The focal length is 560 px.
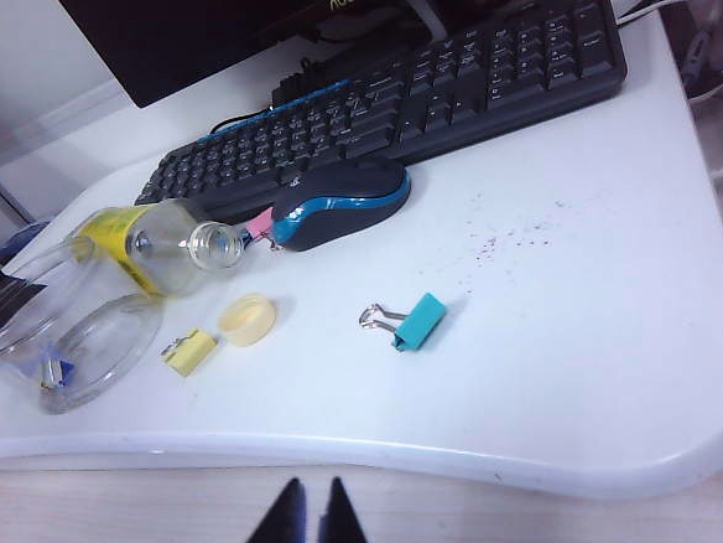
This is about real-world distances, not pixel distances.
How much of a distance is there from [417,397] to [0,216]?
94.6 cm

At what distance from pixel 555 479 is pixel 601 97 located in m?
0.24

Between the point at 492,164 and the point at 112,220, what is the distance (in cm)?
27.1

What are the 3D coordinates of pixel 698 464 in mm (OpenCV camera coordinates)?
(99, 57, 165)

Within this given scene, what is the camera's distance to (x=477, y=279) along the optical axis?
0.27 metres

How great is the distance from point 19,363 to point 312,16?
347 millimetres

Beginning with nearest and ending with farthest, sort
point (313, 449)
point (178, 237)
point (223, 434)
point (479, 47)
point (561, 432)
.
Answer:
point (561, 432), point (313, 449), point (223, 434), point (178, 237), point (479, 47)

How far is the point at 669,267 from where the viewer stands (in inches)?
8.58

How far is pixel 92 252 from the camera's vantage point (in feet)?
1.24

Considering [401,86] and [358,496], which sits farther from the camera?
[401,86]

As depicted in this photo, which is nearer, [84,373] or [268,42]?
[84,373]

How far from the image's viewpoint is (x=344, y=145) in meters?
0.41

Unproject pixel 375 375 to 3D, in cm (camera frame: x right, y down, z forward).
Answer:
(0.6, 4.6, 25.0)

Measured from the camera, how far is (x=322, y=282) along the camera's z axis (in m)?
0.33

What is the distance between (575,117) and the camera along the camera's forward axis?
333mm

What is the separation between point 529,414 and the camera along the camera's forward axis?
19.9 cm

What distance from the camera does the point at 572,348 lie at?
0.691 feet

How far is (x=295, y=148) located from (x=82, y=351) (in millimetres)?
212

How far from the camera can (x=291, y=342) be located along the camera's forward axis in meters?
0.30

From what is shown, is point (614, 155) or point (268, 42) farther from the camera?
point (268, 42)

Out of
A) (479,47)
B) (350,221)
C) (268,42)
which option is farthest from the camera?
(268,42)

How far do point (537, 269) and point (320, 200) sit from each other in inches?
5.76

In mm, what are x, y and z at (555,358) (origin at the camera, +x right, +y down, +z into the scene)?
(73, 33, 211)
